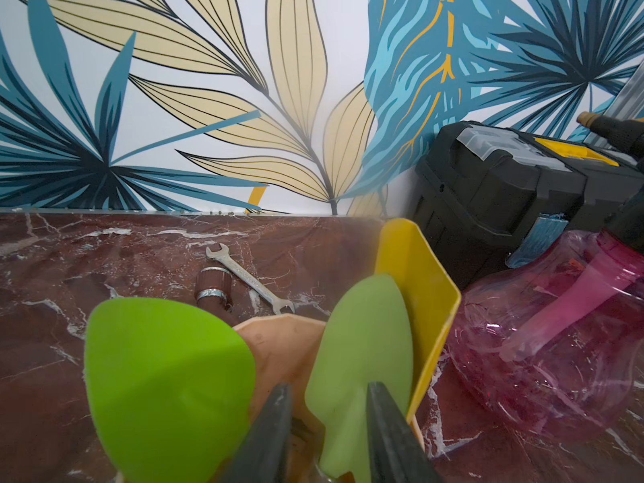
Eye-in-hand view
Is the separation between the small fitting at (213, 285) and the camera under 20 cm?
No
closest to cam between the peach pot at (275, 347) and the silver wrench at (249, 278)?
peach pot
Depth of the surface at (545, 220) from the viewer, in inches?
12.4
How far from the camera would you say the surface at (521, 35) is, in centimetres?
40.9
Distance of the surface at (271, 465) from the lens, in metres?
0.067
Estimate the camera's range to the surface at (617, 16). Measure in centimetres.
42.1
